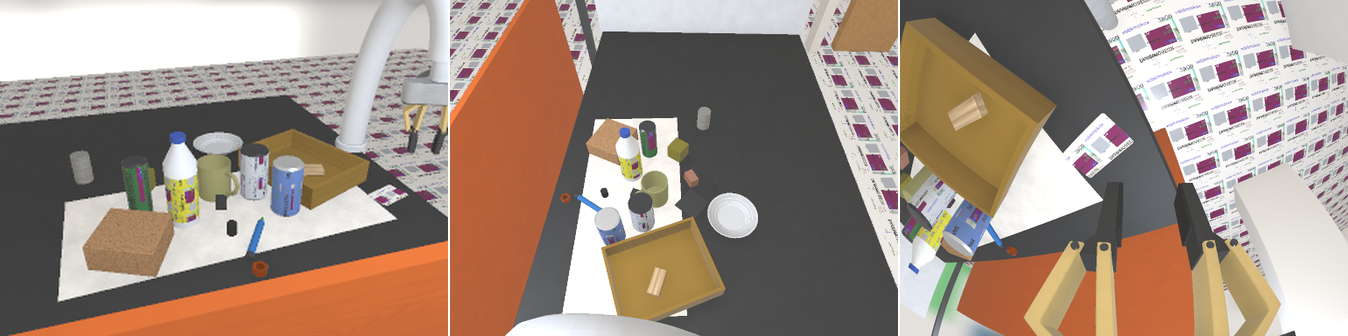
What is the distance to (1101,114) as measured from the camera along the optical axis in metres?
0.216

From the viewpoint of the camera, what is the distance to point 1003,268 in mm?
775

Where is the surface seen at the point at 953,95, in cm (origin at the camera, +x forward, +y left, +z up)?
(18.8, 25.0, 10.7)

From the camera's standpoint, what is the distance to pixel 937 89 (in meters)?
0.178

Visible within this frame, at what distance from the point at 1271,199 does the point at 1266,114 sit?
1.916 ft

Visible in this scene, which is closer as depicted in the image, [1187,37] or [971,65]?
[971,65]

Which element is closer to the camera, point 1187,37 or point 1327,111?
point 1187,37

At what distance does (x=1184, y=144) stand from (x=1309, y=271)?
1.108 meters

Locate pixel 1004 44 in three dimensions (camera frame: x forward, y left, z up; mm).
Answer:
(161, 141, 145)

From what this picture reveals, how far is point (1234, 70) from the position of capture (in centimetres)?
84.6

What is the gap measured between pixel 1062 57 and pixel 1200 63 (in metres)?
0.926

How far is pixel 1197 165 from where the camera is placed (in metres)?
1.235

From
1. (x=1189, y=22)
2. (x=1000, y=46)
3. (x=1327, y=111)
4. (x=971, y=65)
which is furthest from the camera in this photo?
(x=1327, y=111)

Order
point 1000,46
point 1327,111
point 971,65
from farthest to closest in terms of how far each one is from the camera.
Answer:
1. point 1327,111
2. point 1000,46
3. point 971,65

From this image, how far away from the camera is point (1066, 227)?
0.348 meters

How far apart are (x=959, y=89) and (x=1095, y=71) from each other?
0.203m

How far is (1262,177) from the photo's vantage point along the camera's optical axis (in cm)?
121.8

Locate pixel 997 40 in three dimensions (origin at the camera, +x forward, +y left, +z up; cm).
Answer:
(15.7, 15.2, 15.1)

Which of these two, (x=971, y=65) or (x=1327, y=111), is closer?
(x=971, y=65)

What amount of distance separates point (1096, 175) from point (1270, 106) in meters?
1.256

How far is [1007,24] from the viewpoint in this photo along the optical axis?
148 millimetres

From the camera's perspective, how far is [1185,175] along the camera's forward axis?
1.285 m

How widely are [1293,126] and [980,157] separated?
5.503 ft
